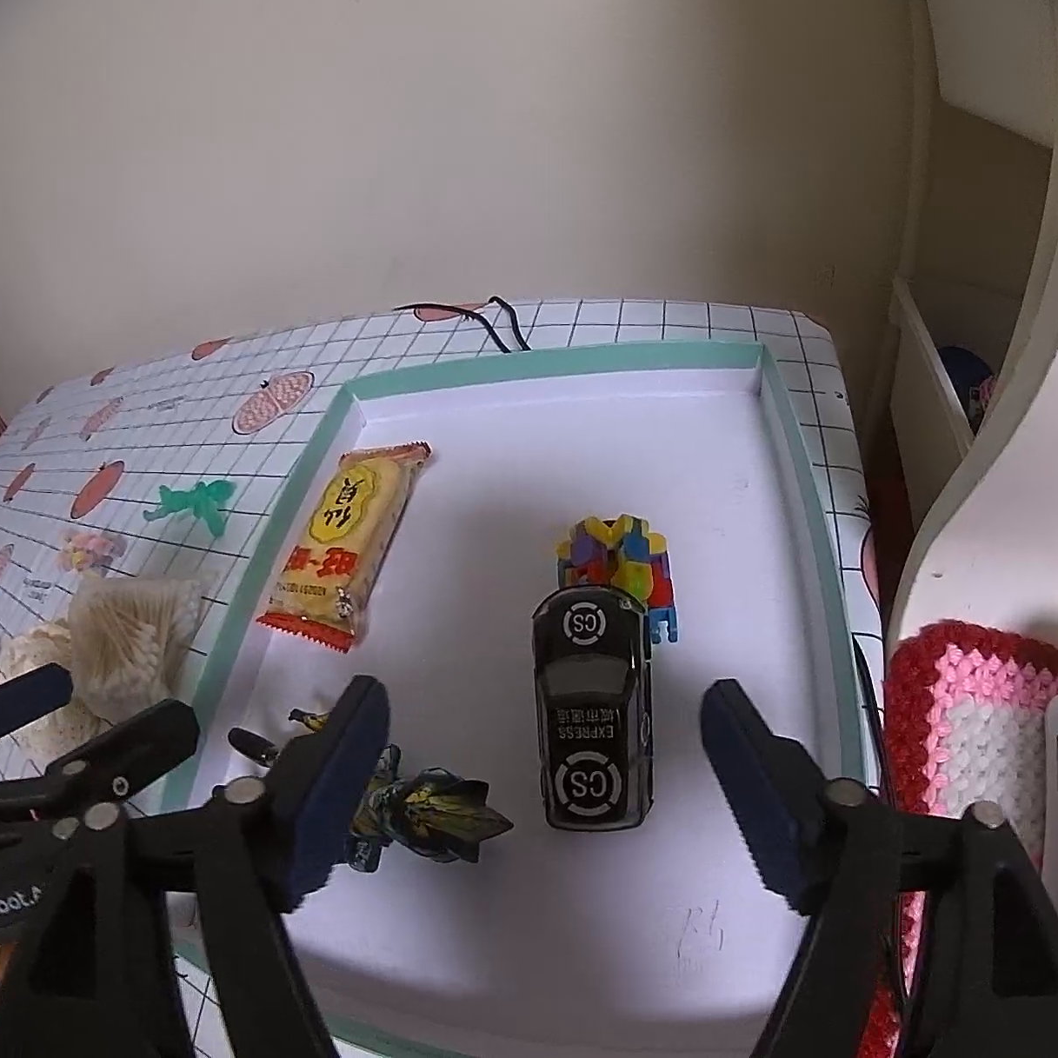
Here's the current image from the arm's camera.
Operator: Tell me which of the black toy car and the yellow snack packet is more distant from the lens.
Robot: The yellow snack packet
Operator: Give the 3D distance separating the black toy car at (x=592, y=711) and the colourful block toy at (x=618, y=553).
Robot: 0.056 meters
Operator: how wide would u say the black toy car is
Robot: 0.032 meters
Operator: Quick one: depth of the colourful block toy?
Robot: 0.170 meters
